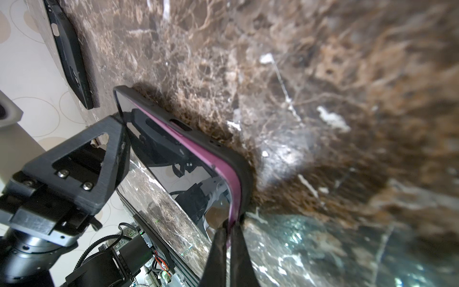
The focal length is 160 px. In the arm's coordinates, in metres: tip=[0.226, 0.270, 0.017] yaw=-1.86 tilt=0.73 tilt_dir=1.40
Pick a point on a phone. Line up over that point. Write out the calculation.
Phone: pixel (199, 170)
Going straight down, the gripper lands at: (243, 216)
Gap right in the picture ~ -0.025 m
Gap up in the picture ~ 0.029 m
Picture right, in the arm's axes = (cos(yaw), sin(yaw)) = (cos(-1.86), sin(-1.86)) = (-0.285, -0.958)
Picture up, in the arm's axes = (-sin(yaw), cos(yaw)) = (0.958, -0.285)
Move = gap right * picture right + gap up * picture up = -0.025 * (-0.285, -0.958) + 0.029 * (0.958, -0.285) = (0.035, 0.016) m
Target = tip + move = (0.226, 0.270) + (0.035, 0.016) = (0.261, 0.286) m
Distance to move = sqrt(0.035**2 + 0.016**2) = 0.038 m
Lined up before moving (within 0.02 m)? 0.038 >= 0.02, so no
